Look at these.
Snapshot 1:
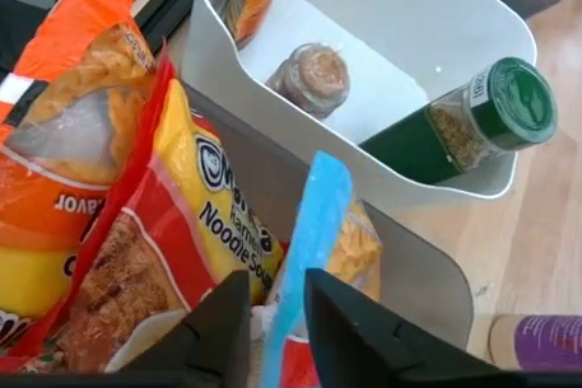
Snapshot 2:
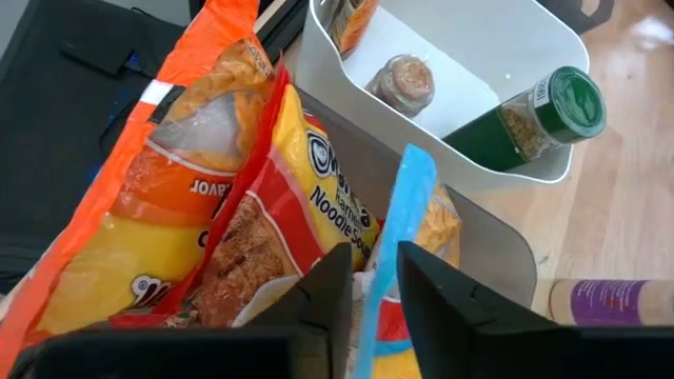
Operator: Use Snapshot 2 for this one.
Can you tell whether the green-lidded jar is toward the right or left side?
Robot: right
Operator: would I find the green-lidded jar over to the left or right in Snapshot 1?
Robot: right
